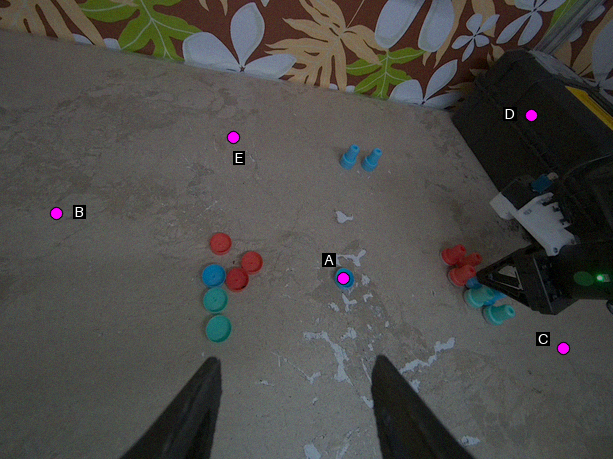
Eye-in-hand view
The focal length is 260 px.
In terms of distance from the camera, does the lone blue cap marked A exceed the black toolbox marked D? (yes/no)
No.
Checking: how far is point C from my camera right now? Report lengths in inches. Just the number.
16.4
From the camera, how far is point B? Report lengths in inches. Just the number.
10.9
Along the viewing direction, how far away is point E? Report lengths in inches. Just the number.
16.5
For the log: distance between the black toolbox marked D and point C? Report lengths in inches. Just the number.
15.8
